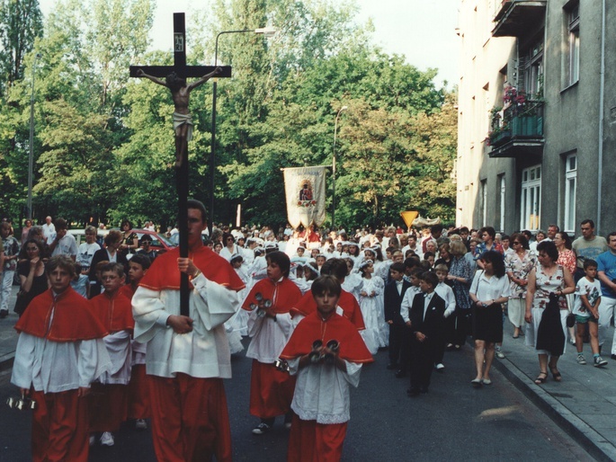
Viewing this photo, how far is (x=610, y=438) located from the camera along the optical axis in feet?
23.4

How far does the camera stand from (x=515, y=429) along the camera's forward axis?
7857mm

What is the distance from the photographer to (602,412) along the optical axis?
823 cm

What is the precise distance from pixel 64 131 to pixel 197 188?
10.8 meters

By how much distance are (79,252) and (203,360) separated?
9.97 m

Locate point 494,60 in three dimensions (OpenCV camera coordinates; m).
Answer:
(6.36, -5.82, 27.60)

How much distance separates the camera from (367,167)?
4419cm

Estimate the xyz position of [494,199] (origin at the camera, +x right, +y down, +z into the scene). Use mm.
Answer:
(6236, -1040, 27069)

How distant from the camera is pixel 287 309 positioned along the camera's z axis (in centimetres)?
798

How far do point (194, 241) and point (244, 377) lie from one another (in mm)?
4910

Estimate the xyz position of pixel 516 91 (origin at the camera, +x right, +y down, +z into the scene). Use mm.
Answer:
(5680, -3807, 22001)

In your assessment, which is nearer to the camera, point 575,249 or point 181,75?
point 181,75

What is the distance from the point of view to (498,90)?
2707cm

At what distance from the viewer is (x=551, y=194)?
2015cm

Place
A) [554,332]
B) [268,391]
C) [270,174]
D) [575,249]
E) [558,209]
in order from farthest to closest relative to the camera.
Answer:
[270,174] > [558,209] > [575,249] > [554,332] > [268,391]

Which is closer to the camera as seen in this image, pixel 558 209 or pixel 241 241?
pixel 558 209

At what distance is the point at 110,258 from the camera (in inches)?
482

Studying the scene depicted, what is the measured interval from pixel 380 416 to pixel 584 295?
4.90 m

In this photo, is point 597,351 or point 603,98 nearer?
point 597,351

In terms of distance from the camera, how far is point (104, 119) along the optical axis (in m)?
43.9

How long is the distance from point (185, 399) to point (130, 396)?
2.04 meters

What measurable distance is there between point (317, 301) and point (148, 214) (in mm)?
44891

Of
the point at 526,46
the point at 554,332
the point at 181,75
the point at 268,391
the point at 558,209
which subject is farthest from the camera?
the point at 526,46
